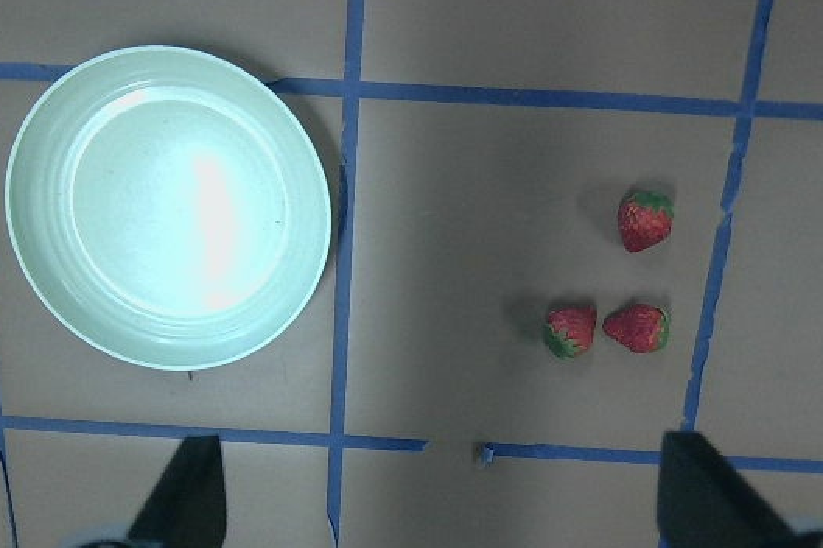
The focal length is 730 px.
- measured depth of the plate: 451 mm
- the plate width estimate: 194 mm
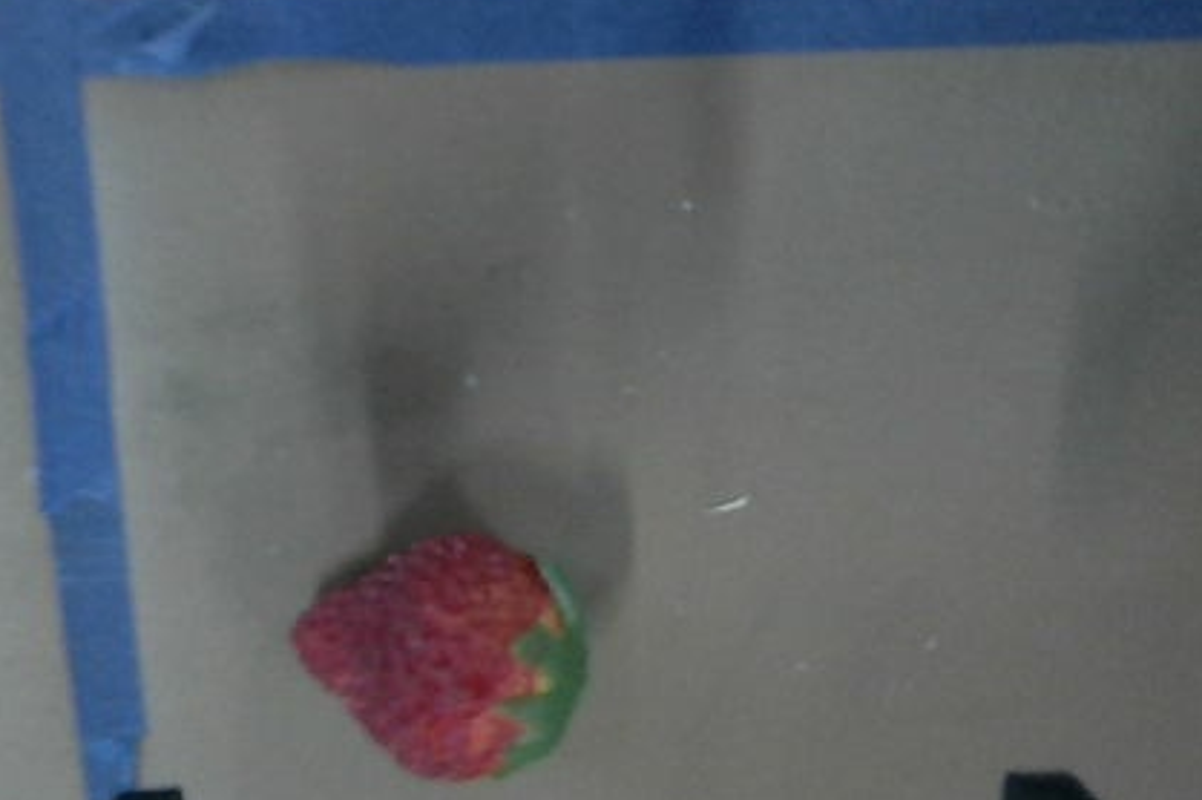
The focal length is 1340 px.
- measured depth of the strawberry: 166 mm
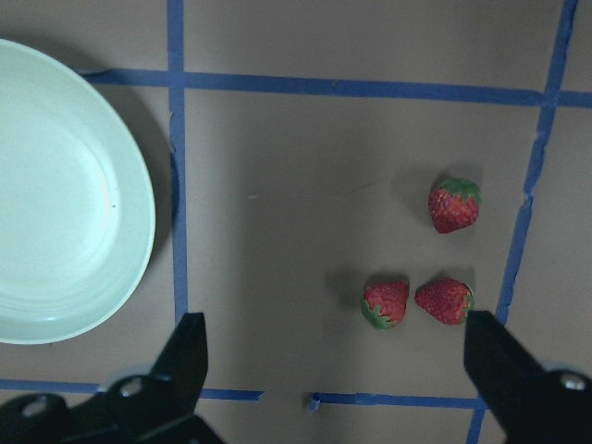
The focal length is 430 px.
- measured depth of the strawberry at (455,201): 264 mm
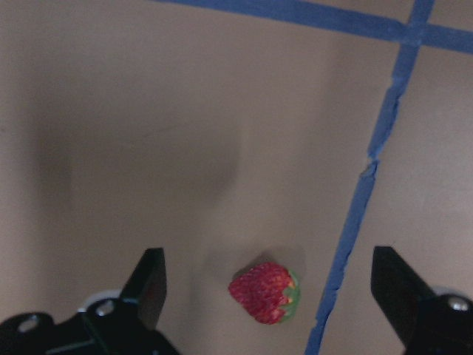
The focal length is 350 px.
- measured depth of the strawberry: 177 mm
